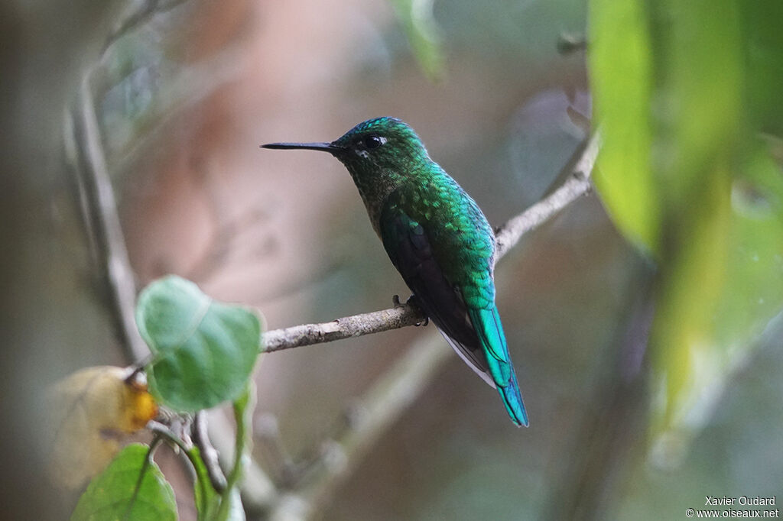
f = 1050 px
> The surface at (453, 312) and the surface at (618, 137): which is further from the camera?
surface at (453, 312)
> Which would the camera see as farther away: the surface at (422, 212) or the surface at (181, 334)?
surface at (422, 212)
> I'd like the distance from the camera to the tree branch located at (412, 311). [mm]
272
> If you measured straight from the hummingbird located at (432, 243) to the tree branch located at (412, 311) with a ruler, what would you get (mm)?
28
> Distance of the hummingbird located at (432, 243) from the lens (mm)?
292
